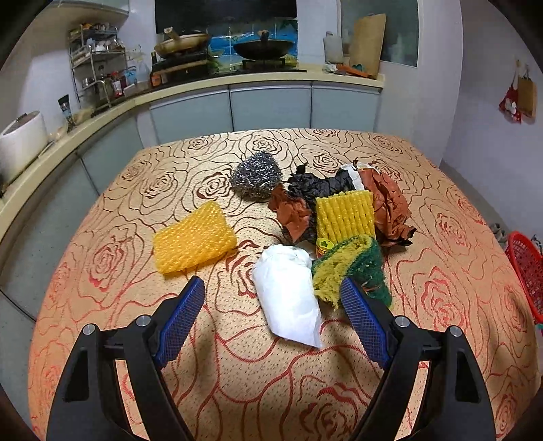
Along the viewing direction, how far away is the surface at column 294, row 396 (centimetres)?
10.3

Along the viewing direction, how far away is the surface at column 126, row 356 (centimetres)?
4.9

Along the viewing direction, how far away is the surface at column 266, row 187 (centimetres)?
22.1

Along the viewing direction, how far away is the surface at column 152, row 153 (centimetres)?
38.4

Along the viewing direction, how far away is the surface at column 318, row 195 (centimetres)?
14.8

